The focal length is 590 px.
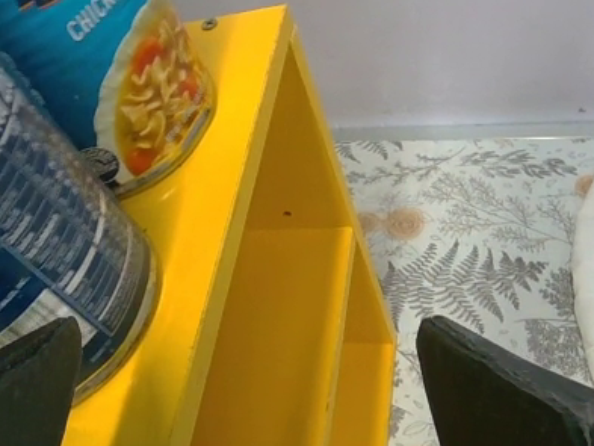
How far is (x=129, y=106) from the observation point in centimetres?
19.8

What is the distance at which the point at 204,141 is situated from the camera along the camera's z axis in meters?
0.231

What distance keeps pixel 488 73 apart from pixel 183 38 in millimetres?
472

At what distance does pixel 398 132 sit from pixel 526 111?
13.4 centimetres

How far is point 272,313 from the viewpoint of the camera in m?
0.360

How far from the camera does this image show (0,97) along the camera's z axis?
0.133m

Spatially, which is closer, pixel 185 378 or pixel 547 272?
pixel 185 378

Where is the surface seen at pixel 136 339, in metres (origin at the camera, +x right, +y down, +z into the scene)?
(-0.050, 0.036, 0.180)

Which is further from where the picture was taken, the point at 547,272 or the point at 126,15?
the point at 547,272

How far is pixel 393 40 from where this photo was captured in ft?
2.005

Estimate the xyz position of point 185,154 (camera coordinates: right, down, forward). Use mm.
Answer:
(-43, -26, 225)

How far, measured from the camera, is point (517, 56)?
0.596m

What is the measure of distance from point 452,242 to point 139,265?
0.444 m

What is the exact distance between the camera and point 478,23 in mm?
576

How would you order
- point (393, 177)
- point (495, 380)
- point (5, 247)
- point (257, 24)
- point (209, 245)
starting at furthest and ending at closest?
point (393, 177), point (257, 24), point (209, 245), point (5, 247), point (495, 380)

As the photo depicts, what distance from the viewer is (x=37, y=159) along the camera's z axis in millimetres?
141

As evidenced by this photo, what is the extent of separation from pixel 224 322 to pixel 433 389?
0.240 meters

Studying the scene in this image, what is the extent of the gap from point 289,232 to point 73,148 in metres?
0.237

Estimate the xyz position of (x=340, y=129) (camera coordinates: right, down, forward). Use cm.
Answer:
(5.1, -11.0, 71.4)

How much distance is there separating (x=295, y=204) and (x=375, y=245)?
0.804ft

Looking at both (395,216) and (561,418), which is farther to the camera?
(395,216)

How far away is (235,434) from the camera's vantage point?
321 mm

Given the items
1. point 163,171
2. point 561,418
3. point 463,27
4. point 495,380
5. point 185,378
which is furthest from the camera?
point 463,27
